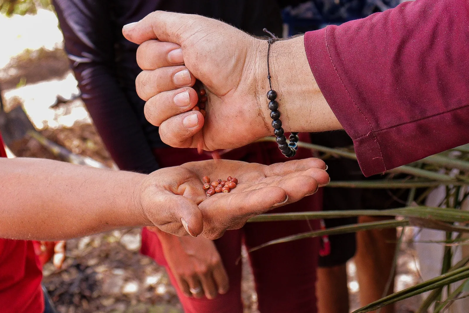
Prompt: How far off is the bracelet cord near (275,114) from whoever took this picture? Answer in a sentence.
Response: The depth is 41.5 cm.

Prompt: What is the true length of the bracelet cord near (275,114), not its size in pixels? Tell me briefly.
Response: Roughly 8.8 cm at its longest.

